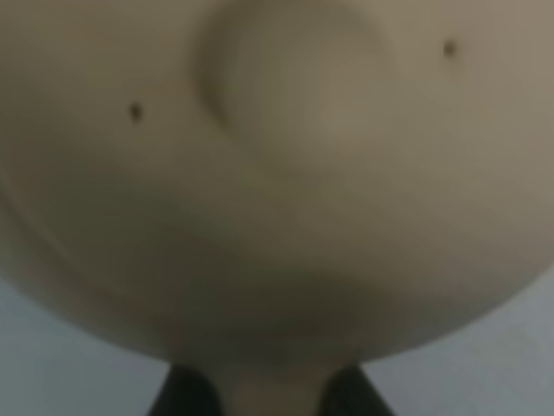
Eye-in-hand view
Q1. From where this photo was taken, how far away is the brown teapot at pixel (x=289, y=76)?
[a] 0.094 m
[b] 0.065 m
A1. a

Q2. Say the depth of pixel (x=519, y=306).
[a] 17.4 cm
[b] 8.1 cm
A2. a

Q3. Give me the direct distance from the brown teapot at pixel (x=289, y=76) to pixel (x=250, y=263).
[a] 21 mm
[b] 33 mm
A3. a

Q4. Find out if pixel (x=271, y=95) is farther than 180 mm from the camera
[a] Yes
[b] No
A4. b

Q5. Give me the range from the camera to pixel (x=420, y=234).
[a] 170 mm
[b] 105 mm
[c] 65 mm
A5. b

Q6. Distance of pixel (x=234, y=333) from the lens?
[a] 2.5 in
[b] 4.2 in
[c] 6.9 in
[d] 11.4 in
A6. b

